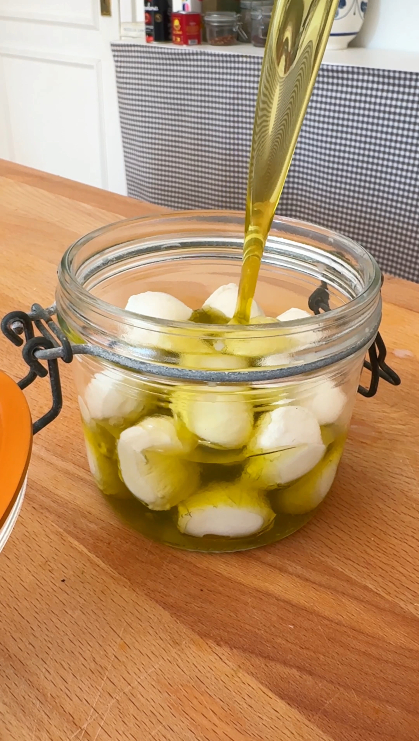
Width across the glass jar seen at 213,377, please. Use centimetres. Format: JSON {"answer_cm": 10.9}
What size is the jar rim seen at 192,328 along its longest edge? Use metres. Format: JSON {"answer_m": 0.104}
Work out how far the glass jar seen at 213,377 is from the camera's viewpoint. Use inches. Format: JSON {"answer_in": 11.8}
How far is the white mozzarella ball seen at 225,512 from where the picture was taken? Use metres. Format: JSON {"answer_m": 0.319}
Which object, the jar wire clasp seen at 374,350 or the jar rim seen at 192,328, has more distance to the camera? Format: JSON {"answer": "jar wire clasp"}
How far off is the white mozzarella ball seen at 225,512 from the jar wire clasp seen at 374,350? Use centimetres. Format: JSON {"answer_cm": 8.2}
